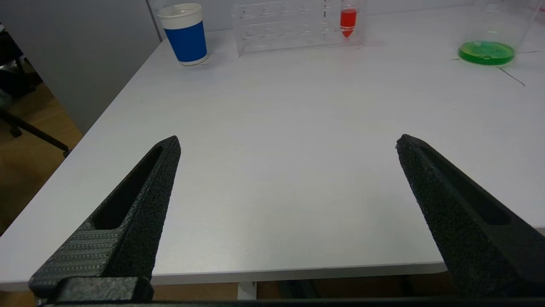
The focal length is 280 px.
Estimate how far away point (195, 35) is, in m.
0.482
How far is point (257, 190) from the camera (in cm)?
27.3
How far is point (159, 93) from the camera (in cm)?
44.6
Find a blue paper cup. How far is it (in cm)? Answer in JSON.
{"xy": [180, 16], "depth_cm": 45.6}
